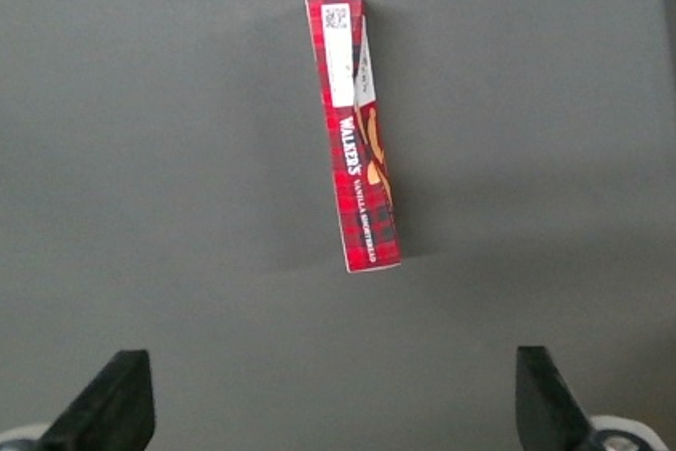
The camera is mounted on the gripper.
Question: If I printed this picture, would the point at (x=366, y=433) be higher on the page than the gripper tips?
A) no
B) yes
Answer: A

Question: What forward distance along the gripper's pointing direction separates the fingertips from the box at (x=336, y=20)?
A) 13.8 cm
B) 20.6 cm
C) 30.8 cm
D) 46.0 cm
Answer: C

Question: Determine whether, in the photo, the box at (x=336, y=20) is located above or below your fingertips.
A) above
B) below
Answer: A

